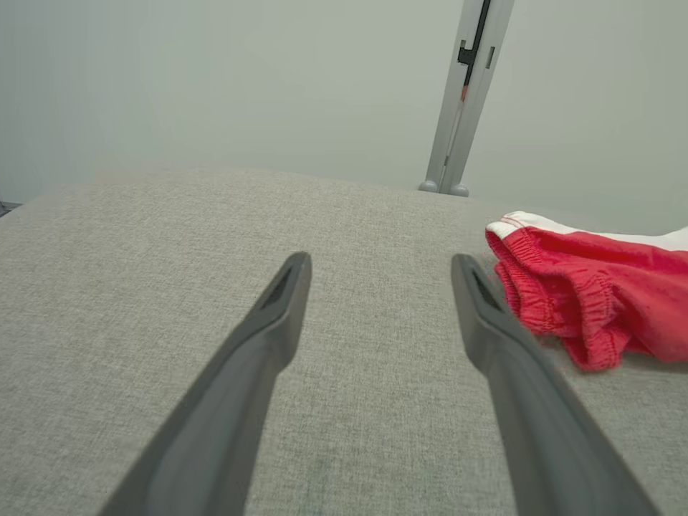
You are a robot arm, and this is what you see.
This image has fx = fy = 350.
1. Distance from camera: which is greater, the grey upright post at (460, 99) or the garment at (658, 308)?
the grey upright post
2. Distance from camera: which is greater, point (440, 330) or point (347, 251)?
point (347, 251)
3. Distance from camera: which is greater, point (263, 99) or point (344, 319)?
point (263, 99)
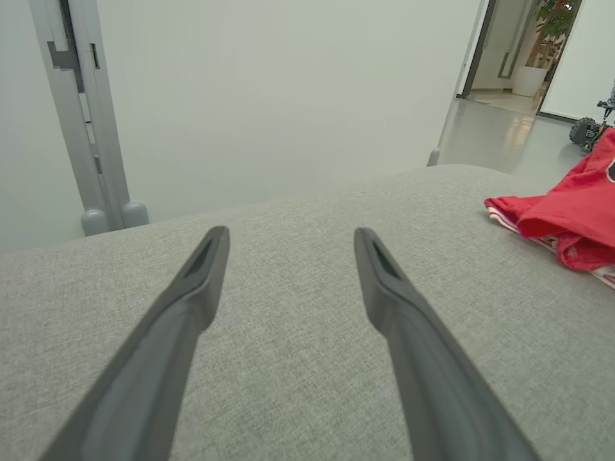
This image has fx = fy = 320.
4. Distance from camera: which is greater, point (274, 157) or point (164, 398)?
point (274, 157)
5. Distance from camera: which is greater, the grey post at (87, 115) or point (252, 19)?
point (252, 19)
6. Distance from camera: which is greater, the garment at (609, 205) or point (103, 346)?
the garment at (609, 205)
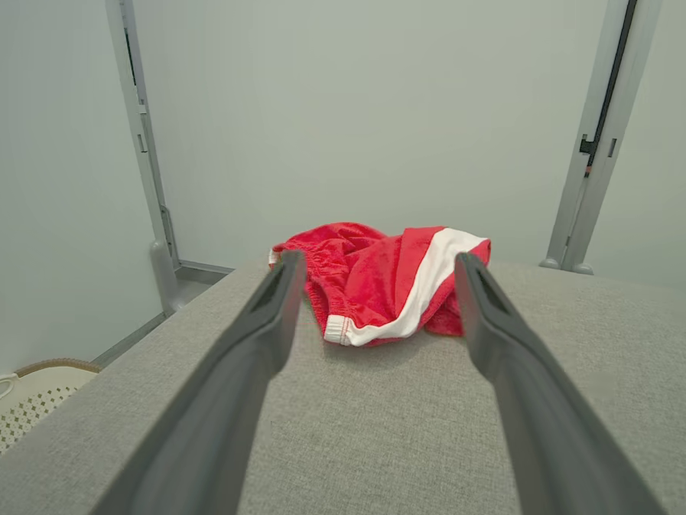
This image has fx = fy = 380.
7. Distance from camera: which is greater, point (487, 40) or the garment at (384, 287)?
point (487, 40)
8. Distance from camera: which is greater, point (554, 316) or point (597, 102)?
point (597, 102)
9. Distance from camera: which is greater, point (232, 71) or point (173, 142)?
point (173, 142)
